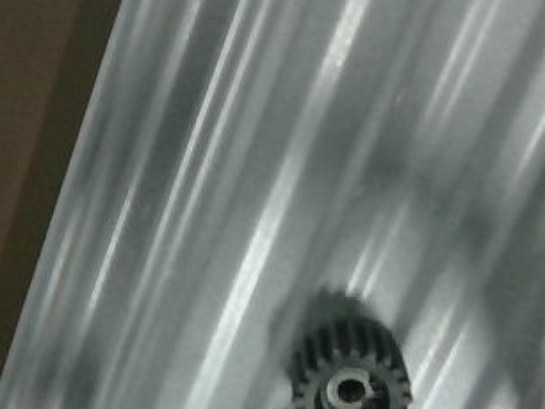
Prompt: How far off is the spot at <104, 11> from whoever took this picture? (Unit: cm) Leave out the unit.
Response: 14.0

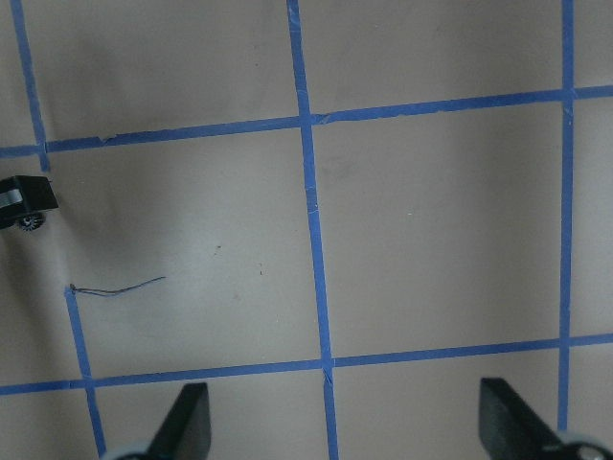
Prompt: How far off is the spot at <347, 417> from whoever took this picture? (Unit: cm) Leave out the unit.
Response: 46.3

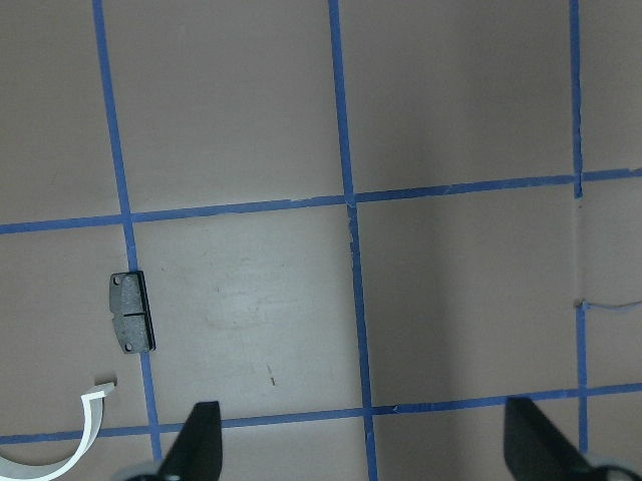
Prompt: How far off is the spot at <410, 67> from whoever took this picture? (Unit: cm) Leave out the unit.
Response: 47.9

